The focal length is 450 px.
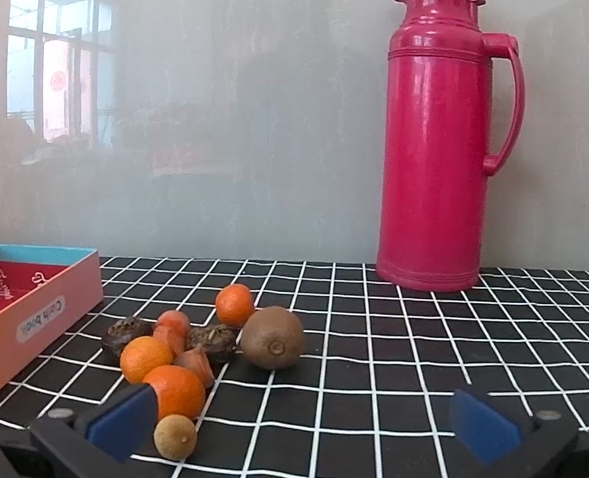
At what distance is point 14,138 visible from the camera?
2.159 ft

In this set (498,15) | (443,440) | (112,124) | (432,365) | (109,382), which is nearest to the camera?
(443,440)

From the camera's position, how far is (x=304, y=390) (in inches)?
12.78

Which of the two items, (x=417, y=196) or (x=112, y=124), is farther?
(x=112, y=124)

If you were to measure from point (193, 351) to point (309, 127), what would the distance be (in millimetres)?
392

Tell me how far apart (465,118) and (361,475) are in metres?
0.403

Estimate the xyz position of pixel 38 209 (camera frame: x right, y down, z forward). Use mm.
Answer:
(-438, -58, 683)

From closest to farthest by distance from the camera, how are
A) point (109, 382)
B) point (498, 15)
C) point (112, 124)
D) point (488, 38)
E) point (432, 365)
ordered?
point (109, 382), point (432, 365), point (488, 38), point (498, 15), point (112, 124)

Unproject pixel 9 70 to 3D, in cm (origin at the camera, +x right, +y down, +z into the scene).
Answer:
(-49.3, -30.5, 63.0)

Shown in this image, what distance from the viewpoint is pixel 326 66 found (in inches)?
23.42

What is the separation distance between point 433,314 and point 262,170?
31.6 centimetres

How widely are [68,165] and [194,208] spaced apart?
0.231 m

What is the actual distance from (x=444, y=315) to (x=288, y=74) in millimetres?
383

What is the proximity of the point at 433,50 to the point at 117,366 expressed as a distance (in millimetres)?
462

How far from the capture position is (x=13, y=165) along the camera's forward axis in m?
0.669

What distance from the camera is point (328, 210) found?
25.22 inches

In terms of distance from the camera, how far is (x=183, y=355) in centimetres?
31.7

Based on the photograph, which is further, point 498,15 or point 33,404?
point 498,15

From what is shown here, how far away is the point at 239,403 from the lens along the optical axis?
0.306 m

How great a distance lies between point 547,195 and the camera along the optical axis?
0.602m

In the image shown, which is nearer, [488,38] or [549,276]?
[488,38]

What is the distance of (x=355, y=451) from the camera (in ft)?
0.847

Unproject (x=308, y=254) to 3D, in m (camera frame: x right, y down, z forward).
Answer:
(0.020, 0.023, 0.659)
